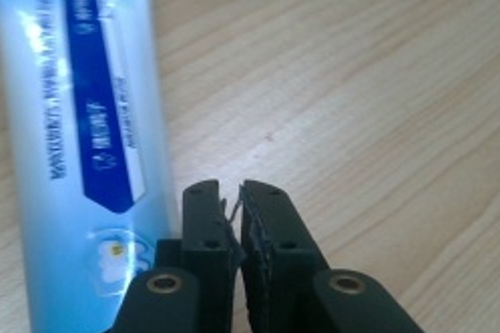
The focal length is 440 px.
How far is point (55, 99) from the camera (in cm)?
11.2
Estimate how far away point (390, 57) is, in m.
0.170
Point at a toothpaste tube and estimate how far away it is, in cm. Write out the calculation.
Pixel: (77, 49)
Edge pixels: (16, 169), (166, 151)
Size in pixels = sqrt((166 - 16)^2 + (169 - 151)^2) = 151 px
True size: about 3.9 cm
Distance from the camera = focal length * true size / size in pixels = 440 * 3.9 / 151 = 11.4 cm
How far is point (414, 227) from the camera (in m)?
0.145
